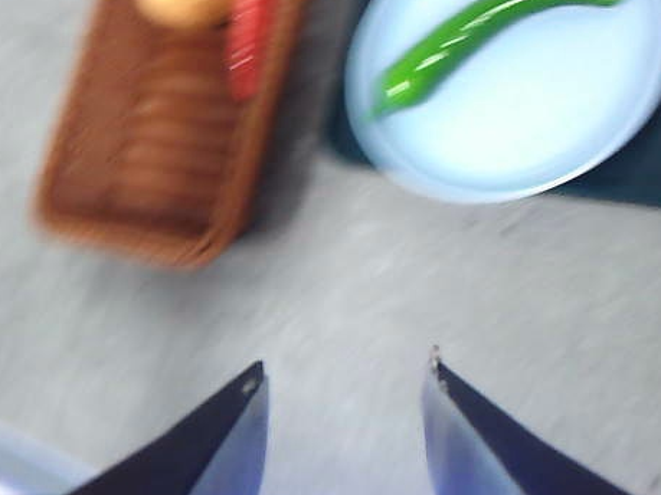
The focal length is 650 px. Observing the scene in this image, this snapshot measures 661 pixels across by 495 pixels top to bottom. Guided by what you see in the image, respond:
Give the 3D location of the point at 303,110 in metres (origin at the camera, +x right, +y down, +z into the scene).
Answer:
(-0.021, -0.107, 0.504)

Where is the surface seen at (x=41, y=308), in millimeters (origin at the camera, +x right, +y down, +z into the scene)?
(-255, 54, 582)

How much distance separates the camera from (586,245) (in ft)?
1.27

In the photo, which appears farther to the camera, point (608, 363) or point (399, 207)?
point (399, 207)

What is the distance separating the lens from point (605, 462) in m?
0.36

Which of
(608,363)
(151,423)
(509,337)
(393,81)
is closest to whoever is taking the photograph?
(608,363)

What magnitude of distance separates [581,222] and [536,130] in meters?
0.07

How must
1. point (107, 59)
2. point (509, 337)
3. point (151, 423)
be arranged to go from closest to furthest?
point (509, 337), point (151, 423), point (107, 59)

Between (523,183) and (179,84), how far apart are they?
0.30 meters

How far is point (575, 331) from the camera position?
1.247 ft

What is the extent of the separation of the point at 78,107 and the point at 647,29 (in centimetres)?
41.9

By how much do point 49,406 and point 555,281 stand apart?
420 mm

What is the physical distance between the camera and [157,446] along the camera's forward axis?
3.68 inches

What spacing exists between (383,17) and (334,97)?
67 millimetres

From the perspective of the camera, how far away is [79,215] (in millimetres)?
536

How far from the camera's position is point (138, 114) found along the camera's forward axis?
56.4 centimetres

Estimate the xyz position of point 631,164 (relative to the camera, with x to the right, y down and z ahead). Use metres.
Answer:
(0.179, -0.049, 0.384)

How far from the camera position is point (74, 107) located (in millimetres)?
531

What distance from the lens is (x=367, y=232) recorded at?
0.46 m

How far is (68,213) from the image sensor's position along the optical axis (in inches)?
20.94

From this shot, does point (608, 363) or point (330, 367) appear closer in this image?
point (608, 363)

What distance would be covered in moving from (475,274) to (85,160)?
334 mm

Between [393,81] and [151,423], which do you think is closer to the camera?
[393,81]
